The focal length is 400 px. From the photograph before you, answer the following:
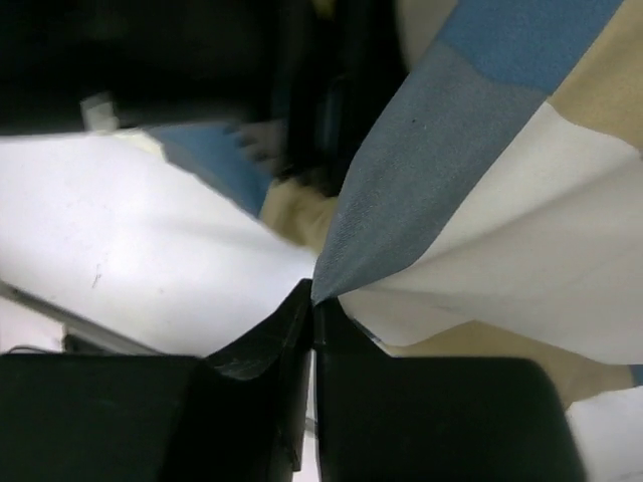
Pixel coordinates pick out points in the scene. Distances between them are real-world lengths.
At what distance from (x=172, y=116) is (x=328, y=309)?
3.34 inches

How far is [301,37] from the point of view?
5.24 inches

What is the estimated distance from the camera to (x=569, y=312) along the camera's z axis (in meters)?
0.243

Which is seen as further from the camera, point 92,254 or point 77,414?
point 92,254

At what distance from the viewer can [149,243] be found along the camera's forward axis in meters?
0.468

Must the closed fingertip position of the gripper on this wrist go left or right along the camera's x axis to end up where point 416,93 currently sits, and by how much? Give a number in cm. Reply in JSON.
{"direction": "right", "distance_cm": 3.8}

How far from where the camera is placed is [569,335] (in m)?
0.250

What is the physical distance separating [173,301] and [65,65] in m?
0.397

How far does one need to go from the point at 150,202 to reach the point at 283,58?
0.370 metres

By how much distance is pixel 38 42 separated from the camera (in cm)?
10.4

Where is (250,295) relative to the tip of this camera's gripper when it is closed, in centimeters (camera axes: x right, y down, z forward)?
(-7.3, 4.0, 26.5)

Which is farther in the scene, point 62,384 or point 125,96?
point 125,96

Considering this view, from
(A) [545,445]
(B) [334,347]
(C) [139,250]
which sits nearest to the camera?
(A) [545,445]

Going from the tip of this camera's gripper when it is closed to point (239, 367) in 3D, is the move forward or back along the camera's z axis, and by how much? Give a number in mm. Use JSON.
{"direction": "back", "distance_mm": 78}

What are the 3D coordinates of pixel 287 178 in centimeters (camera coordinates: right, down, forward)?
(-1.5, -2.4, 15.6)

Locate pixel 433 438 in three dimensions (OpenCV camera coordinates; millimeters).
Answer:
(8, 15, 30)

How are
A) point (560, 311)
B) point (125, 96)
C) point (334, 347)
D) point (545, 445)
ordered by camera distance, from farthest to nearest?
1. point (560, 311)
2. point (125, 96)
3. point (334, 347)
4. point (545, 445)

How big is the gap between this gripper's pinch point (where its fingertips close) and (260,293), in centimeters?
26.7

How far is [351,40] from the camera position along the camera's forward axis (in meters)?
0.136

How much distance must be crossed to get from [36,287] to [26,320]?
6.9cm

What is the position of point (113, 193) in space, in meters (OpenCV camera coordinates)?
(-0.259, -0.056, 0.479)

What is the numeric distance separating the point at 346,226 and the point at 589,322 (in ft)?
0.662

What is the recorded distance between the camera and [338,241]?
0.133 meters

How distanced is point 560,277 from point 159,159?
397mm

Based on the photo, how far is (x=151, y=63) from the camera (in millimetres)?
120

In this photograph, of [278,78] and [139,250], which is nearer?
[278,78]

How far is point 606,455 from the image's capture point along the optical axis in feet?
0.951
